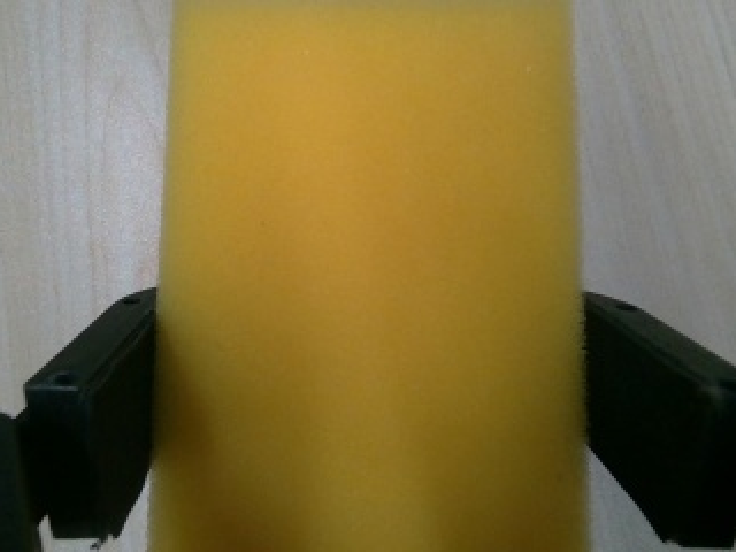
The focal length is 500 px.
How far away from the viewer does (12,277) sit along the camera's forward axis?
0.111m

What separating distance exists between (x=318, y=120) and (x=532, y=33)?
0.112 feet

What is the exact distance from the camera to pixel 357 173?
7.0 centimetres

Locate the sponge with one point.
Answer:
(366,263)

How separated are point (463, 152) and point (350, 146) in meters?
0.016

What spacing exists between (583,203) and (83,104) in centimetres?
12.1

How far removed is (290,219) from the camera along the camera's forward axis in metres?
0.069

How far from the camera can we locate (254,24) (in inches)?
2.85

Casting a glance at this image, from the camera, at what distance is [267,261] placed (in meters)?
0.069

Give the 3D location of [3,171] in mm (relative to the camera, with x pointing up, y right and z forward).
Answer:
(26, -89, 113)

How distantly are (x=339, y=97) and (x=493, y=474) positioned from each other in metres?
0.057

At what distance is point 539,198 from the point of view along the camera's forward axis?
0.246ft

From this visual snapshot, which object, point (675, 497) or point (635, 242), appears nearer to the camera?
point (675, 497)

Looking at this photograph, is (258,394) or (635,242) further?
(635,242)

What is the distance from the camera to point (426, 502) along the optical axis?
0.069 meters

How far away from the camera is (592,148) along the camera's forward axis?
121 mm

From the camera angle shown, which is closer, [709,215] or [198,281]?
[198,281]

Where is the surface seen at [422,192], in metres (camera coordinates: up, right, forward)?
(0.012, 0.007, 0.071)
